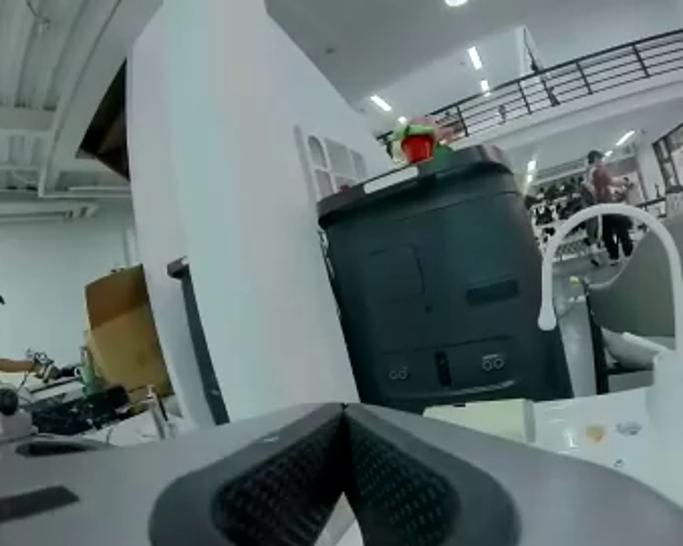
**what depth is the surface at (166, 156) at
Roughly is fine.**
Approximately 1320 mm.

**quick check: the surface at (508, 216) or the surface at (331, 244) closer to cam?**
The surface at (508, 216).

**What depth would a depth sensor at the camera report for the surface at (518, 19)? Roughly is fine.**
Approximately 3907 mm.

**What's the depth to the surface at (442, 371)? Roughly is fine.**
Approximately 715 mm.

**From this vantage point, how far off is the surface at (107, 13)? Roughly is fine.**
Approximately 1107 mm.

